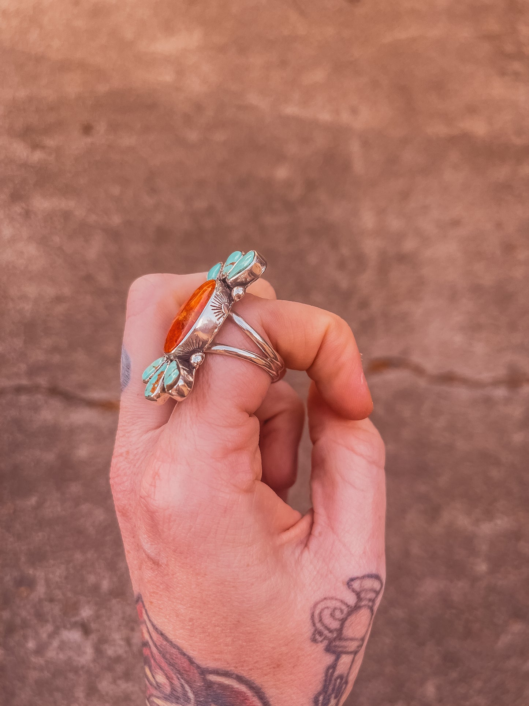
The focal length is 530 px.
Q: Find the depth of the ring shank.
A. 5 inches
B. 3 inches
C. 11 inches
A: A
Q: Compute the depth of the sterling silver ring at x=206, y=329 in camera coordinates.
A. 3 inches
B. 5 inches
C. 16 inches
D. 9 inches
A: B
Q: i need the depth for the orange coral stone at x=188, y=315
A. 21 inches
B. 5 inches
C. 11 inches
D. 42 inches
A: B
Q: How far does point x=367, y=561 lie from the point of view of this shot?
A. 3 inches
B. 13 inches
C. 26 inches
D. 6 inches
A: D
